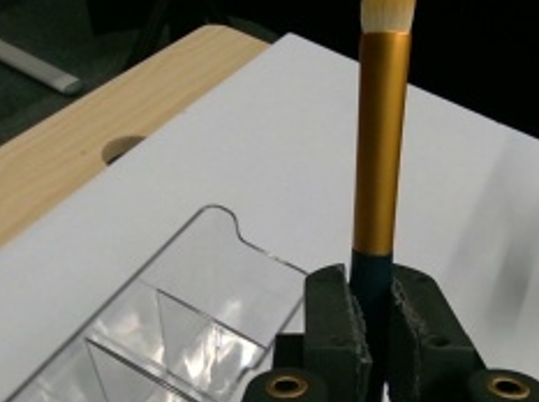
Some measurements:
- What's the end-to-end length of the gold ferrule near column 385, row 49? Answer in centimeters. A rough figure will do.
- 4 centimeters
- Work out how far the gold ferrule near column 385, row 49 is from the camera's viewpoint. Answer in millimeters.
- 79 millimeters
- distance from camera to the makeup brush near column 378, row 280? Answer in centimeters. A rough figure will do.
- 10 centimeters
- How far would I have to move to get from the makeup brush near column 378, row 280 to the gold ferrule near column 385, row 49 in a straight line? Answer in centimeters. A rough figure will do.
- 4 centimeters
